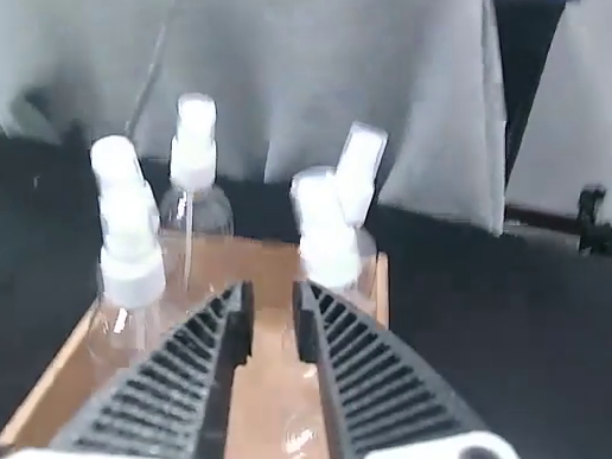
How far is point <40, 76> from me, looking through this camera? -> 562 millimeters
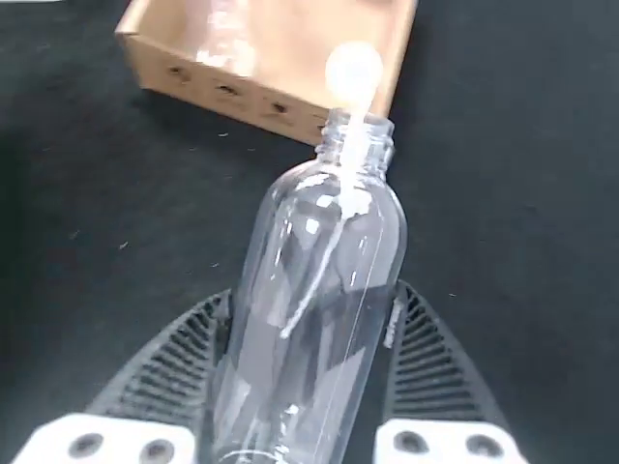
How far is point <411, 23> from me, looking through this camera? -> 324 millimeters
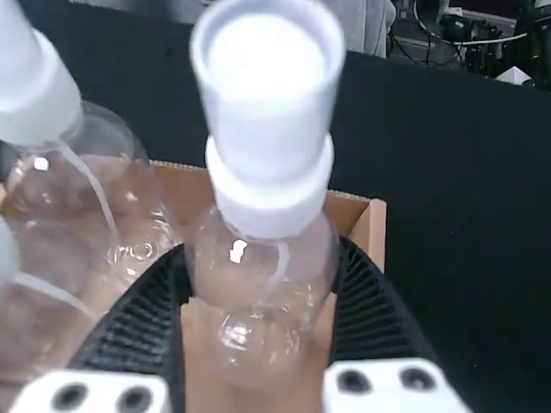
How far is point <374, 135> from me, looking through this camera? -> 241 millimeters
